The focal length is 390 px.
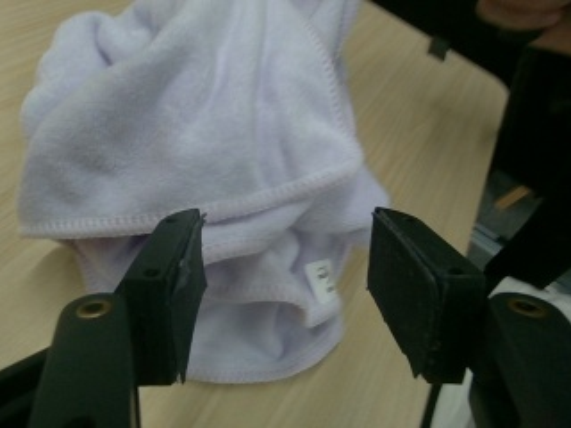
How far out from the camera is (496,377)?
6.5cm

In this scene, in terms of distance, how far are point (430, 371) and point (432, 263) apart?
20 mm

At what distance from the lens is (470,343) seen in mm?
73

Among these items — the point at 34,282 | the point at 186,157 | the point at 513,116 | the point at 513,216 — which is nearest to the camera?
the point at 186,157

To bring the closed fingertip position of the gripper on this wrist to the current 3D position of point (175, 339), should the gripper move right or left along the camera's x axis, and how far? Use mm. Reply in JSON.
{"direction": "left", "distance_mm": 20}

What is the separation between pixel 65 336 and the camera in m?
0.058

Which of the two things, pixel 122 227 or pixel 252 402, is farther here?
pixel 252 402

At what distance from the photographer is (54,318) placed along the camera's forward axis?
152mm

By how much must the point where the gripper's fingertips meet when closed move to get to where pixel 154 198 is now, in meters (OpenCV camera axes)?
(-0.044, -0.013, 0.015)

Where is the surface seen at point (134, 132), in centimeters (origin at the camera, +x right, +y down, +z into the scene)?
(-5.3, -2.9, 13.2)

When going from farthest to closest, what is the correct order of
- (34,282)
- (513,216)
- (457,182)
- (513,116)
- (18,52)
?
(513,216), (513,116), (457,182), (18,52), (34,282)

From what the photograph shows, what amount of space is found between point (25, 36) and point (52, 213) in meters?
0.181

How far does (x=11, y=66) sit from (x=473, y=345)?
0.269 m

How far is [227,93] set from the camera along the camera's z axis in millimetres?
138

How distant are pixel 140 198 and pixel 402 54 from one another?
1.155 ft

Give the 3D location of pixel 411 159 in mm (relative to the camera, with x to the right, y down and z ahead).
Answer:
(94, -41, 302)

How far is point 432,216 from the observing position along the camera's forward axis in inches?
10.72

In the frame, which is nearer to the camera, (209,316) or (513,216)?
(209,316)

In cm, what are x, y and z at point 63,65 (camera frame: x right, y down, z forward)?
(-10.0, -6.7, 16.5)

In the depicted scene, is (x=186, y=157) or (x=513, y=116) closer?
(x=186, y=157)

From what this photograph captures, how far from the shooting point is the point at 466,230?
27.5cm

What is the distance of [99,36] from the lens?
180mm

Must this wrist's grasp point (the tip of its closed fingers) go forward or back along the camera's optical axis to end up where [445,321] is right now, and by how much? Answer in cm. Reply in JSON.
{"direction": "back", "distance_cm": 4.2}

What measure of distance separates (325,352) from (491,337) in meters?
0.129

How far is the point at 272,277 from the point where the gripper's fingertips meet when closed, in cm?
4.7

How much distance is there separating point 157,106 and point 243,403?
0.412 feet

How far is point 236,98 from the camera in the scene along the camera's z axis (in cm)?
14.0
